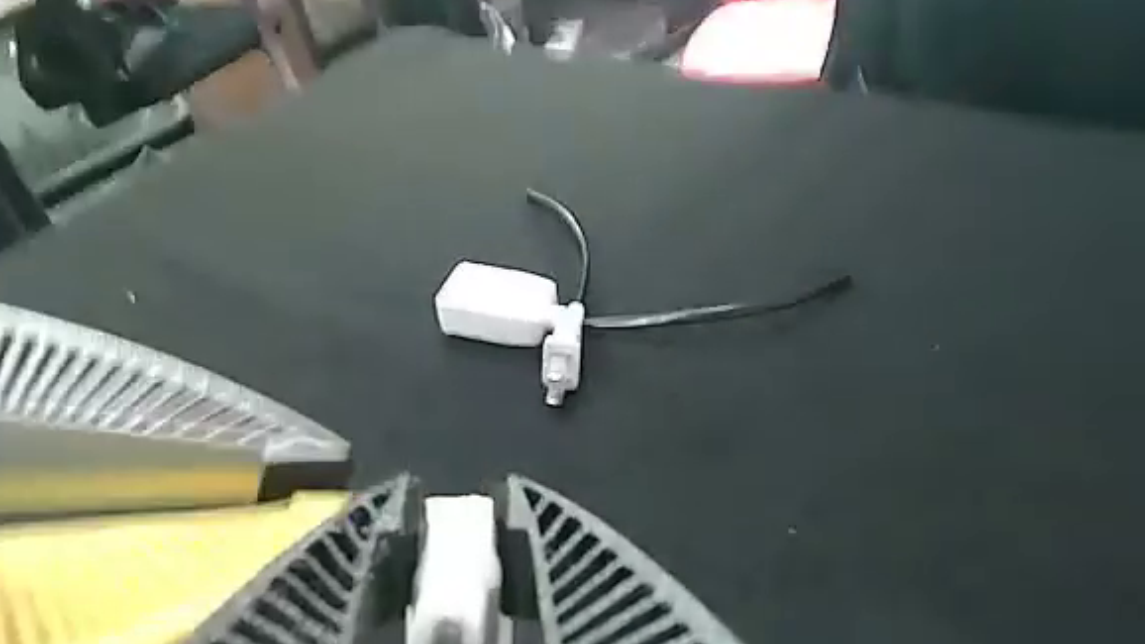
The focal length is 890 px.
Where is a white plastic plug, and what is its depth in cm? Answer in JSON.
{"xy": [460, 569], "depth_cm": 11.6}
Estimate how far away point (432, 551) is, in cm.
11.9
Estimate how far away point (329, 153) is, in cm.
54.3
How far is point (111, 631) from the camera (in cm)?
11.7
